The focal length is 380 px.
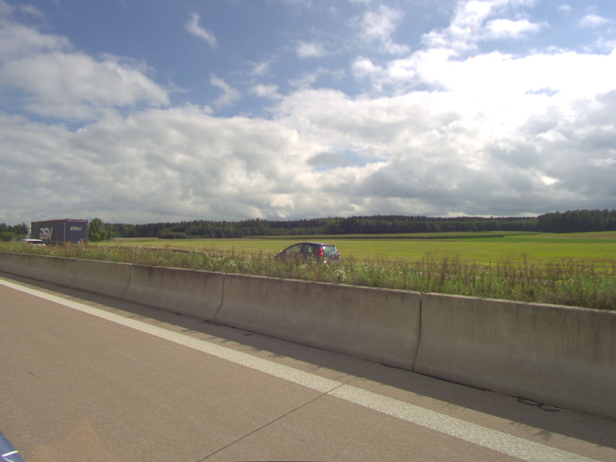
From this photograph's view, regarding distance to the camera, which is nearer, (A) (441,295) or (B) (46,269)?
(A) (441,295)

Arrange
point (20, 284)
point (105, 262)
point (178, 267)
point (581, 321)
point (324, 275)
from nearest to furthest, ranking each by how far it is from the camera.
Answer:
point (581, 321) < point (324, 275) < point (178, 267) < point (105, 262) < point (20, 284)

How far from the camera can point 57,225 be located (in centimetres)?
4493

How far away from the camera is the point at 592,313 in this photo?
341 cm

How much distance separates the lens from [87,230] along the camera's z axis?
43.1m

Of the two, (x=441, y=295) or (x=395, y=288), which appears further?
(x=395, y=288)

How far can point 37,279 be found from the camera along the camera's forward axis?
12585 millimetres

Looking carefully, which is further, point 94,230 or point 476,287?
point 94,230

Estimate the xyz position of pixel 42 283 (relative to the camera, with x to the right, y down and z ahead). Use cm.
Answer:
(-861, 167, 1192)

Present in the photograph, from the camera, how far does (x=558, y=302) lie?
377cm

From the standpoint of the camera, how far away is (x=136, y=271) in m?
8.40

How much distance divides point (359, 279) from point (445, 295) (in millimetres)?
1287

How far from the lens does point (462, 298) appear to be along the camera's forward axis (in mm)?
4051

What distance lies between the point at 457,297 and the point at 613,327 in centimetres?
123

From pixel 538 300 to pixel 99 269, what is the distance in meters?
9.68

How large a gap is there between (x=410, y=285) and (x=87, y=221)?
46.5 m

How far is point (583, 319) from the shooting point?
3429 mm

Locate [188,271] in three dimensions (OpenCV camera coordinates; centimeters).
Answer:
(-227, 75, 715)

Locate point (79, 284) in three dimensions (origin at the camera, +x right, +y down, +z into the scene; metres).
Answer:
(-6.36, 1.44, 10.31)

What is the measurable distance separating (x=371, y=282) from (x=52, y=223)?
52532 mm

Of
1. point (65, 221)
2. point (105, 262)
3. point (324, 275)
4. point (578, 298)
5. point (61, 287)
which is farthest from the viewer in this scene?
point (65, 221)

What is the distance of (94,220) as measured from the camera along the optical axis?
43958 mm

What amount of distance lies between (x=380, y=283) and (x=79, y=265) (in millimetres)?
9368
